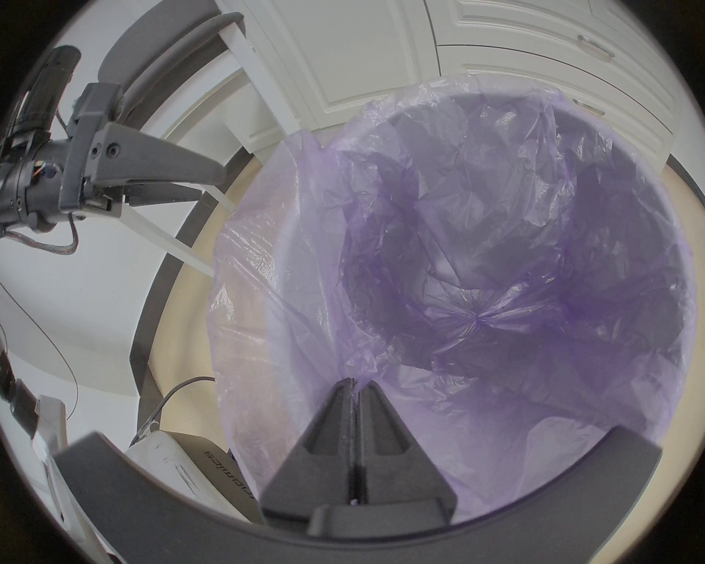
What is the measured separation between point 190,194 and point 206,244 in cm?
68.9

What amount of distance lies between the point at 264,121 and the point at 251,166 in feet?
1.219

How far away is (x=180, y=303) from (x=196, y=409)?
0.411 metres

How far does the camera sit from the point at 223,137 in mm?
719

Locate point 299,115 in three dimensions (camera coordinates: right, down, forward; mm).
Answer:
(-178, -560, 496)

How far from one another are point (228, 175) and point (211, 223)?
290 millimetres

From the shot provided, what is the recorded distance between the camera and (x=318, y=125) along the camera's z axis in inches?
20.65

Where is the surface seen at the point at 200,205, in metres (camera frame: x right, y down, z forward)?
(-0.726, -0.369, 0.717)

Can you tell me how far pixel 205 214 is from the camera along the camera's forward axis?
2.459 feet

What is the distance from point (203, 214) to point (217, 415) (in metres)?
0.859

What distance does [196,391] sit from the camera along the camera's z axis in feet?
1.269

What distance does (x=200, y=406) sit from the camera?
0.363 metres

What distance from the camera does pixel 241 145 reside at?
81.6 cm

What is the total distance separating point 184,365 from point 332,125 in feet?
2.970

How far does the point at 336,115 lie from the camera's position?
18.83 inches

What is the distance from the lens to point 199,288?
0.552 meters

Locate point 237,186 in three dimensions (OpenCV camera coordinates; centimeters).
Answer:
(-56.5, -47.2, 78.9)

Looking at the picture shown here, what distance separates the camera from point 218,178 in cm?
8.5
